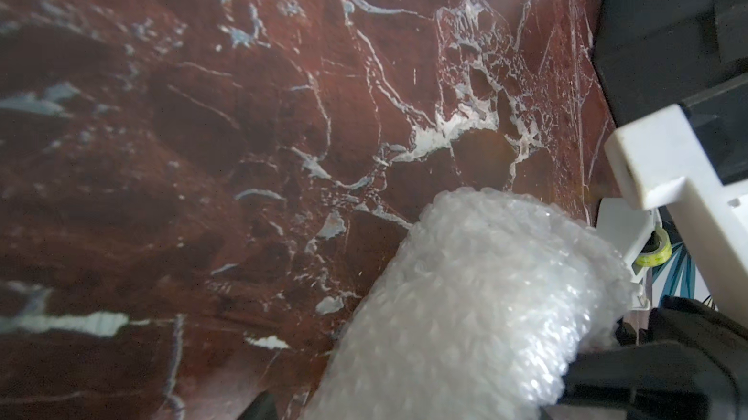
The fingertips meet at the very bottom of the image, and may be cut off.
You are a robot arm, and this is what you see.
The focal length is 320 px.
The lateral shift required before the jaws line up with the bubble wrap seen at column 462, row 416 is 0.7 inches right.
